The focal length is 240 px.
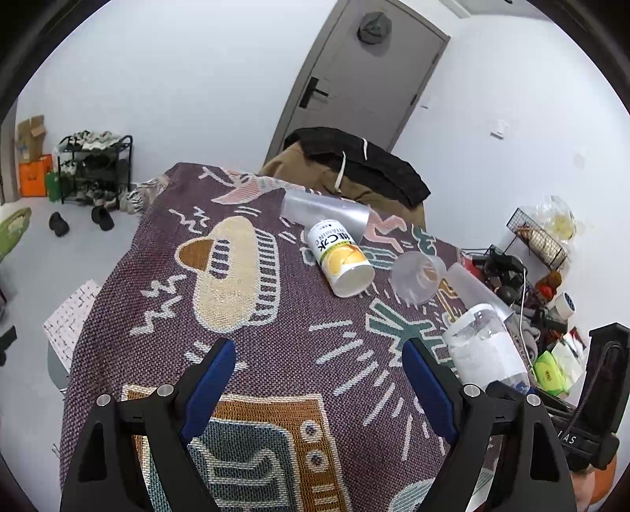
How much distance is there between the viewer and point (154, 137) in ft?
3.88

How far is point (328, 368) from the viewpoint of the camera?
0.24 metres

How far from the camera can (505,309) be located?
0.38 m

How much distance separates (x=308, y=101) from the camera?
4.271 feet

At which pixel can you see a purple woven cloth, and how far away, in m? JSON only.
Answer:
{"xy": [315, 354], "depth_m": 0.250}

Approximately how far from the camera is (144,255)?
0.708 ft

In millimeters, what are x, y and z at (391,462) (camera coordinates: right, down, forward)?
(74, 187, 178)

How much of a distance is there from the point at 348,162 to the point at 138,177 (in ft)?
5.27

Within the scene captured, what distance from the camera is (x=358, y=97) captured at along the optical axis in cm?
133.7

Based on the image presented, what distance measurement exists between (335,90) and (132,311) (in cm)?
169.2

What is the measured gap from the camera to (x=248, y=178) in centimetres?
43.1

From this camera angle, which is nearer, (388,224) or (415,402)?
(415,402)

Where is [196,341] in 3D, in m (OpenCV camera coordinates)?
(-0.115, 0.064, 0.204)

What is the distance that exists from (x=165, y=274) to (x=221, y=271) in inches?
2.82

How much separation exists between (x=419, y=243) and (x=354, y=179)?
0.958ft

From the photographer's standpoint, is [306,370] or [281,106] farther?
[281,106]

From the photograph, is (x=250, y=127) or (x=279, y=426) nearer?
(x=279, y=426)

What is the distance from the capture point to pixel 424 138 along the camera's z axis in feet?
4.41
